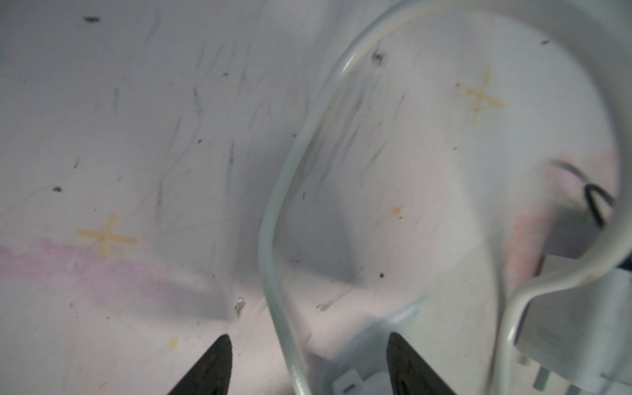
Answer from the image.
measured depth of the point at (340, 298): 11.7 centimeters
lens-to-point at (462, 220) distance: 12.5 centimeters
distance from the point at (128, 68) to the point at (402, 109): 13.1 centimeters
